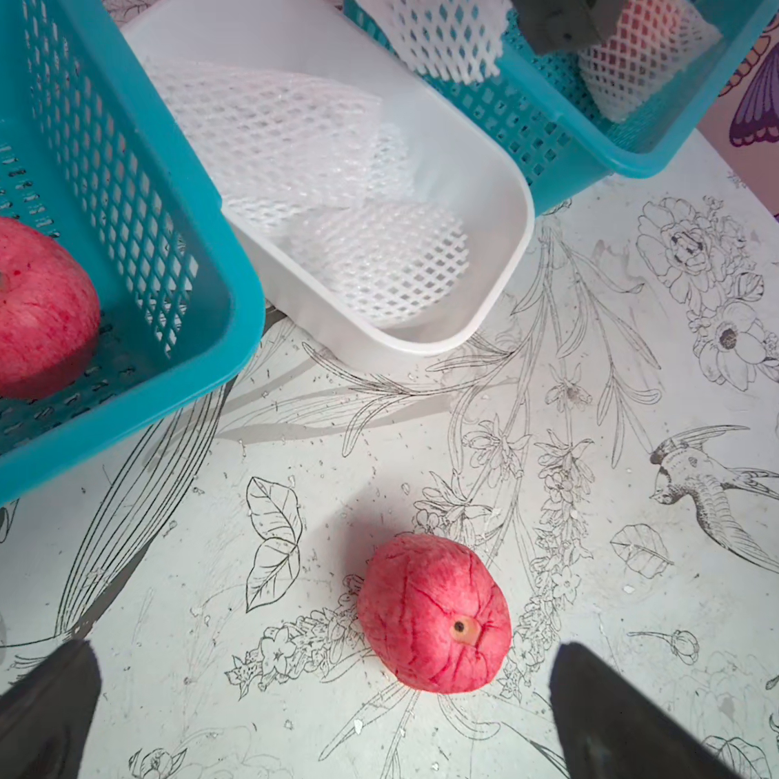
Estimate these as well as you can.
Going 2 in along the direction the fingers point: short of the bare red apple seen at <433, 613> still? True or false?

True.

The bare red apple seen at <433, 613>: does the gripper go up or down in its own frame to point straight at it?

Down.

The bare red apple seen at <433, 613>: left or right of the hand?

Right.

